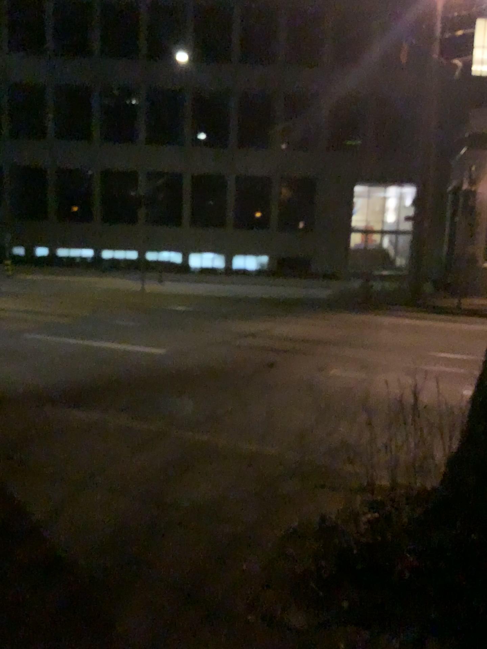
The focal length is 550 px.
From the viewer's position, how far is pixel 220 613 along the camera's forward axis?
2.17m

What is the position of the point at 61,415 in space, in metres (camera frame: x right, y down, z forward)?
(-1.64, 0.89, 4.94)

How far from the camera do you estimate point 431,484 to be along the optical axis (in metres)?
2.82

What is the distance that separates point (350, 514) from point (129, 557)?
1116mm

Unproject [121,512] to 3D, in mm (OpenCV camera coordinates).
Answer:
(-660, 1065, 2988)

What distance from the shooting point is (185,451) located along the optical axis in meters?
4.13

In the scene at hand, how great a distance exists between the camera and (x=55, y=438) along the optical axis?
14.1 ft

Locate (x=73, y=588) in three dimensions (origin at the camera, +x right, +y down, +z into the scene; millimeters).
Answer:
(-721, 1156, 2332)

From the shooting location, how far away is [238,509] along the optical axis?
306 centimetres

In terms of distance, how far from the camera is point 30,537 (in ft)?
8.81

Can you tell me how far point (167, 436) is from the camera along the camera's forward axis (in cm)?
451

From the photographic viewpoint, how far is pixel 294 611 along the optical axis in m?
2.15

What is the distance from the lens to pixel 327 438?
15.4 feet

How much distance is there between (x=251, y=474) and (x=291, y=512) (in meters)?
0.69
